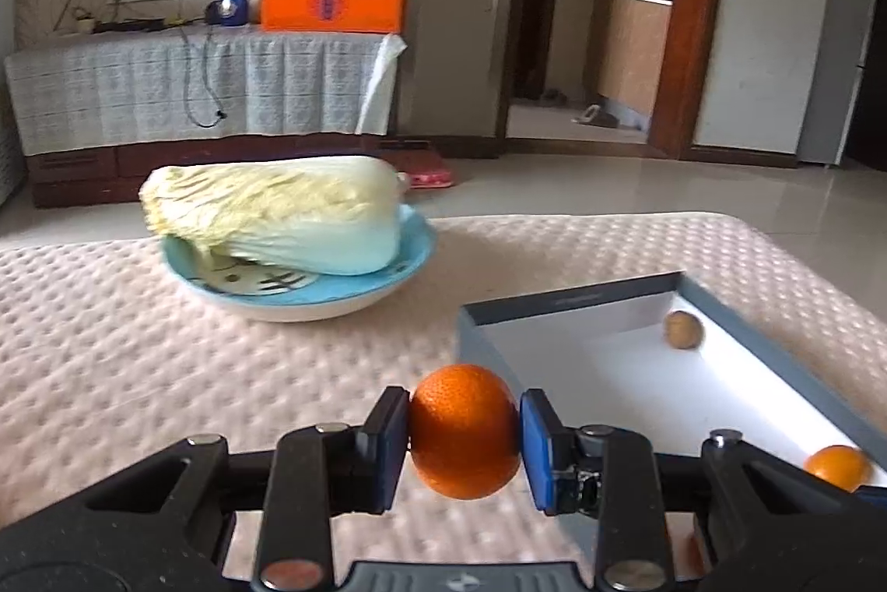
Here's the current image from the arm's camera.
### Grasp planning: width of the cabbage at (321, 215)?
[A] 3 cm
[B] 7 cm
[B] 7 cm

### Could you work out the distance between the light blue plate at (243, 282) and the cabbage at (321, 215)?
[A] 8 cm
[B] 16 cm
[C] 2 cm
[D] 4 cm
[A] 8 cm

